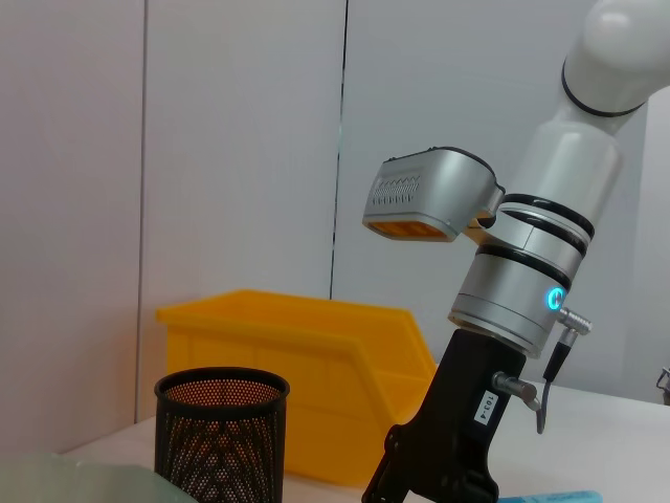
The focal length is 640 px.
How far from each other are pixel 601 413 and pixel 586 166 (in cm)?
43.0

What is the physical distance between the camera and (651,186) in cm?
257.8

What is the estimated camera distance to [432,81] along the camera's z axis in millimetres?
881

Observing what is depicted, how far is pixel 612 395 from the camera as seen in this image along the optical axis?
811 millimetres

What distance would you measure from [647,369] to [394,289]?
210.6cm

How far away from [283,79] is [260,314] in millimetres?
310

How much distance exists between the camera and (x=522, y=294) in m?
0.362

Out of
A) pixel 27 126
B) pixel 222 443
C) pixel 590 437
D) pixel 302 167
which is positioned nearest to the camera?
pixel 222 443

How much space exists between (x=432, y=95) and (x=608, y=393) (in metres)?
0.452

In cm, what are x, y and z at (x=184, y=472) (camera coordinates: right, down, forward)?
(-8.2, 12.5, 36.8)

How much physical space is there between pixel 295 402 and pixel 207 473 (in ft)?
0.459

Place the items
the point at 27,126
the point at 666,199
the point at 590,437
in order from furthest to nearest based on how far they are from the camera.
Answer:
the point at 666,199
the point at 590,437
the point at 27,126

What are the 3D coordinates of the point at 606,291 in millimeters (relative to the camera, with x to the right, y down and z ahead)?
(349, 47, 807)

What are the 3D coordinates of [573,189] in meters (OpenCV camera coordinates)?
(0.143, -0.038, 0.377)

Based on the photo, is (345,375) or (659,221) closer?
(345,375)

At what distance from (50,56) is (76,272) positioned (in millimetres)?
170

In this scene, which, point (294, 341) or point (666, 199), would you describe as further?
point (666, 199)

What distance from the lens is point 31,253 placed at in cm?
48.7

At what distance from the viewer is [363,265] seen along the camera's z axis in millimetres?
938

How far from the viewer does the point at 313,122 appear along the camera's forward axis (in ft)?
2.836

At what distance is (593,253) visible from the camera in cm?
81.1

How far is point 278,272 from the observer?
32.27 inches

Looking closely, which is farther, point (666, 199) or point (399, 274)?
point (666, 199)
